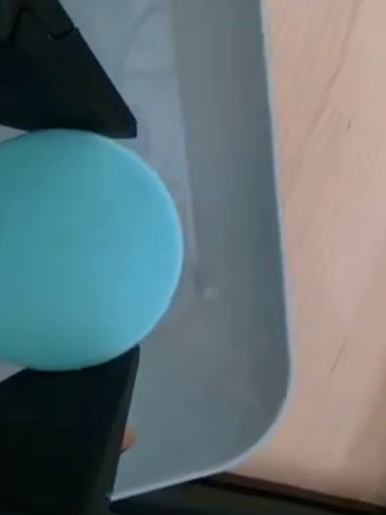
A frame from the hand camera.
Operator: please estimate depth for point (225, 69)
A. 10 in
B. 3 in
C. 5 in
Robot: C.
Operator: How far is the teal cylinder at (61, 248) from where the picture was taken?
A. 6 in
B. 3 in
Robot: B.
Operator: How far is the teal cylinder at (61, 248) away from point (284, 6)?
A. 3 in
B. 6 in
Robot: B.
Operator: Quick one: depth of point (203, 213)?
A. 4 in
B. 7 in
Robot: B.
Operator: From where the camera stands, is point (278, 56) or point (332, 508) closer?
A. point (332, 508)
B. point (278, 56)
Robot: B.
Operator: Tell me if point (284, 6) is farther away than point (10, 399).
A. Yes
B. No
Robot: A.
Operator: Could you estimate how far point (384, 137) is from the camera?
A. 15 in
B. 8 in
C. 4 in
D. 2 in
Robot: B.
